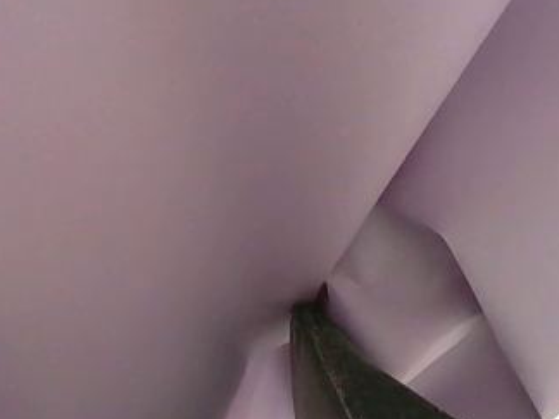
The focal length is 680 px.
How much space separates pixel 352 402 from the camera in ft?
0.290

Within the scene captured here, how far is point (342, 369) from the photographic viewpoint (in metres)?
0.102

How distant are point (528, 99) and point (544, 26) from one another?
13 mm

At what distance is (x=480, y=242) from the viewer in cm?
13.2

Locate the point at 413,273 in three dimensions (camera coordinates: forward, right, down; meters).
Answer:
(0.135, 0.026, 0.013)

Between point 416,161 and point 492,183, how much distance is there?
1.5cm

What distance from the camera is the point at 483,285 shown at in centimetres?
13.4

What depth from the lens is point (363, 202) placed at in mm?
130

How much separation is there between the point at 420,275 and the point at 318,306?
21mm

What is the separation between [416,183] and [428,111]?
1.4cm

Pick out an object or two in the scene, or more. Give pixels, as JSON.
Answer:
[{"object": "paper", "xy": [35, 128]}]

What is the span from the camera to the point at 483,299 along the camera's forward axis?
0.135 metres

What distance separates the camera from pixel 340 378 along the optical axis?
98 mm

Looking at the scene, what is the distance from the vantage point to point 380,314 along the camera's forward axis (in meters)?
0.135

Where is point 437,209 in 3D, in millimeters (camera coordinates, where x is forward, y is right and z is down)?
(133, 30, 0)
